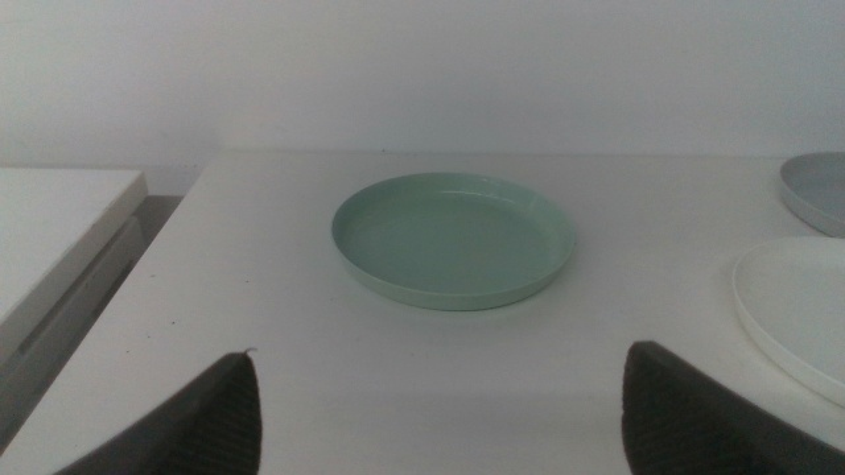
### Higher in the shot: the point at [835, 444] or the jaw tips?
the jaw tips

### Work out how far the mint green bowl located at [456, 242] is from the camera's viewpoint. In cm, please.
47.7

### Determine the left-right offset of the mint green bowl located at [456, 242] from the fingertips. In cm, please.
2.4 right

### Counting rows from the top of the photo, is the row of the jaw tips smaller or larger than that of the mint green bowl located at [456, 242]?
larger

